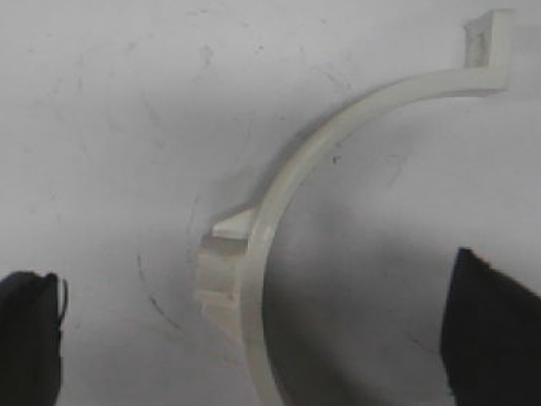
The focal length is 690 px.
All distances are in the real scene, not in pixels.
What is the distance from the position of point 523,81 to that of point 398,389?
9.3cm

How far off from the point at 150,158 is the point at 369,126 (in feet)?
0.206

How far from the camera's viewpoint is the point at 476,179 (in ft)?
0.644

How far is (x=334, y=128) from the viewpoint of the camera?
0.189 metres

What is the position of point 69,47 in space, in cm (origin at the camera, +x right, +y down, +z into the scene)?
(-5.6, -4.4, 19.1)

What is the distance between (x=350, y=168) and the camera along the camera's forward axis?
195 millimetres

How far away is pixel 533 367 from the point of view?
94mm

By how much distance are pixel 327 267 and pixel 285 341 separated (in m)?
0.024

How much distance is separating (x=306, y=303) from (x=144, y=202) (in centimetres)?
5.4

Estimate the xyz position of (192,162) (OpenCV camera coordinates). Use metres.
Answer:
(-0.022, -0.011, 0.193)

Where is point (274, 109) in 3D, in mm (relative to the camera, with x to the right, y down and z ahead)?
(1, -26, 194)

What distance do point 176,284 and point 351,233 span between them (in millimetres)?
51

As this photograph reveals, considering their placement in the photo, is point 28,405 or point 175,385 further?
point 175,385

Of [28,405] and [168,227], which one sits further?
[168,227]

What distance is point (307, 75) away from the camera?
0.635 feet

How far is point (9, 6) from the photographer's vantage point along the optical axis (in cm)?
19.0

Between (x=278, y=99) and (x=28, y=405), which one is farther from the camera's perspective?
(x=278, y=99)

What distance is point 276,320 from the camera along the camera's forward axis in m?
0.196

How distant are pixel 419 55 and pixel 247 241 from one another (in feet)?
0.235

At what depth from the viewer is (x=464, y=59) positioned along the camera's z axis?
0.640ft

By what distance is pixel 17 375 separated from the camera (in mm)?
98
